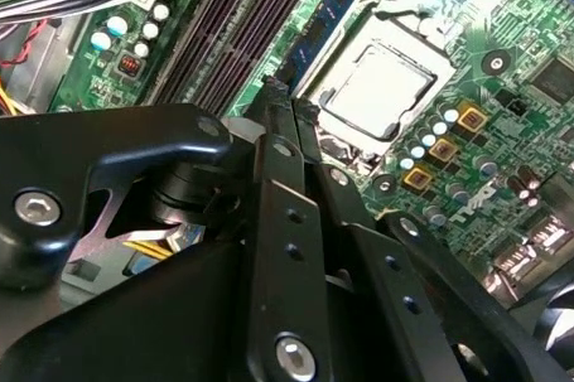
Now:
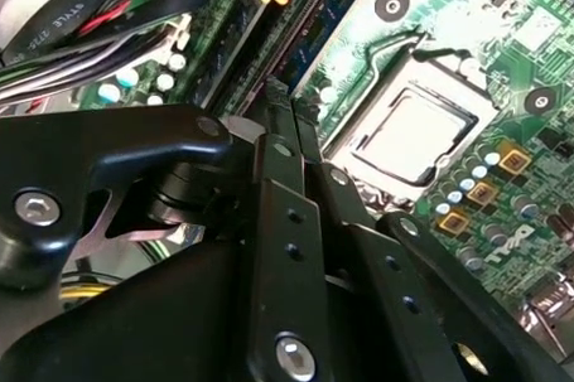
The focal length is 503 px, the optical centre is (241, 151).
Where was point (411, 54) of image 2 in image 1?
[374, 14]
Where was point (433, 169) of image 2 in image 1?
[397, 125]
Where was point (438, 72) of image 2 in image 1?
[399, 31]
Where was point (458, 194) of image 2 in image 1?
[421, 150]
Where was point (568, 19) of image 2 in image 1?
out of view
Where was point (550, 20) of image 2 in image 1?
out of view
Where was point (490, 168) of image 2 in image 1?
[450, 126]
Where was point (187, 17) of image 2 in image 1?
out of view
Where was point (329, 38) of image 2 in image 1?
out of view
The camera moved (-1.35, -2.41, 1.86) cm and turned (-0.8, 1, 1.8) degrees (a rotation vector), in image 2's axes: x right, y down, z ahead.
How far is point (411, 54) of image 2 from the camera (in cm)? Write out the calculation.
Match in image 1: (374, 14)
Lens distortion: small
Corrected for the turn = (374, 14) rotated by (0.8, -1, -1.8) degrees = (361, 3)
Disparity in y = 3 - 54 = -51 px
Pixels from centre = 3 - 151 = -148 px
Depth = (focal length * move down - pixels from centre * move ahead) / disparity = (503 * (-2.41) - (-148) * 1.86) / (-51) = (-1212.23 - (-275.28)) / (-51) = -936.95 / (-51) = 18.4 cm
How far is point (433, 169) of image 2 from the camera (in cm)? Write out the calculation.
Match in image 1: (397, 125)
Lens distortion: small
Corrected for the turn = (397, 125) rotated by (0.8, -1, -1.8) degrees = (387, 113)
Disparity in y = 113 - 169 = -56 px
Pixels from centre = 113 - 151 = -38 px
Depth = (focal length * move down - pixels from centre * move ahead) / disparity = (503 * (-2.41) - (-38) * 1.86) / (-56) = (-1212.23 - (-70.68)) / (-56) = -1141.55 / (-56) = 20.4 cm
